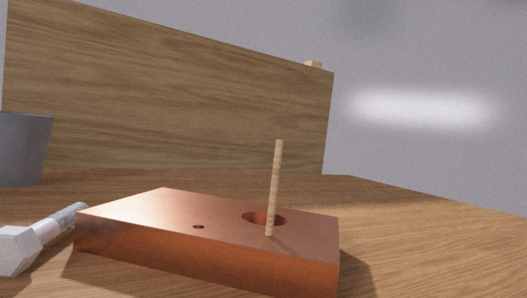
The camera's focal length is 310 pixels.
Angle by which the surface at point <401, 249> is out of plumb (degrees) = 90
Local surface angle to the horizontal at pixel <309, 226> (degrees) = 0
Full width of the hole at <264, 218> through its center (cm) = 3.9
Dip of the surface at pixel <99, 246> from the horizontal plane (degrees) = 90
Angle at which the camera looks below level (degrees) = 3
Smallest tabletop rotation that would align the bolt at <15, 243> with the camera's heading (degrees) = 7
